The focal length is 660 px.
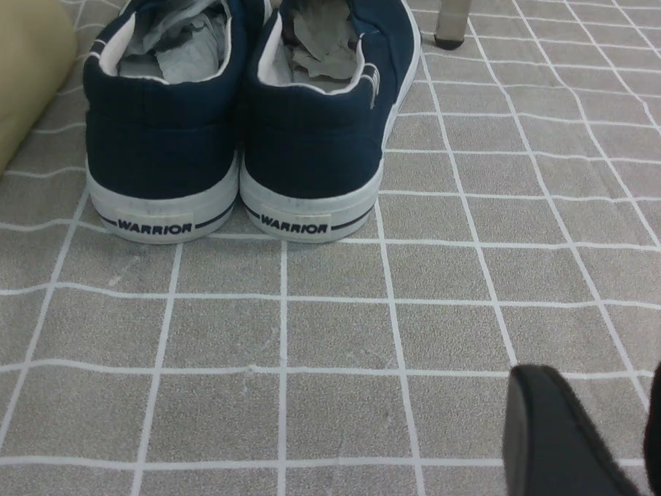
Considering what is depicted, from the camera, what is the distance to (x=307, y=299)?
0.30m

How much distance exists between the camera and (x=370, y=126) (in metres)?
0.30

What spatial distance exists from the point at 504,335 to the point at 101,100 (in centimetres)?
19.9

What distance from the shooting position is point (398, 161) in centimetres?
38.0

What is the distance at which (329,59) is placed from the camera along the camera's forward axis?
1.327ft

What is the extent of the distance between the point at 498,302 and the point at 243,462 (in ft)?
0.45

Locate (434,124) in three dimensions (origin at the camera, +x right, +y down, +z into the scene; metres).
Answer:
(0.065, -0.077, 0.412)

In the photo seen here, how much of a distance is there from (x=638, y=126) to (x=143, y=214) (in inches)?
12.49

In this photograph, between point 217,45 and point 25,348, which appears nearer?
point 25,348

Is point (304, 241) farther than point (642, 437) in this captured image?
Yes

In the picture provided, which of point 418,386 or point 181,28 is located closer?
point 418,386

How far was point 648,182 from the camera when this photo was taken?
0.38 meters

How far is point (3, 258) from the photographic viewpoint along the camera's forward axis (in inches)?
11.79

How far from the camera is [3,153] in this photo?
1.104 feet

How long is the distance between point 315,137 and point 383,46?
10.1cm

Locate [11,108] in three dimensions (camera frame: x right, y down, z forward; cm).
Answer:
(-16.0, -7.0, 33.8)

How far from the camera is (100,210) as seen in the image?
309 mm

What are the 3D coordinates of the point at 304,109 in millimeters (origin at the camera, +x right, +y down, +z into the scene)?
(-11, -58, 279)

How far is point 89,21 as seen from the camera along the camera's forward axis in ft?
1.51

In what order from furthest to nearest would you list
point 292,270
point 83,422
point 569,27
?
1. point 569,27
2. point 292,270
3. point 83,422

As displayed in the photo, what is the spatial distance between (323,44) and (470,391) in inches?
9.19

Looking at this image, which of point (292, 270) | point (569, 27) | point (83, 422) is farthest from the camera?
point (569, 27)

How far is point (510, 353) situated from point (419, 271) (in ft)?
0.19
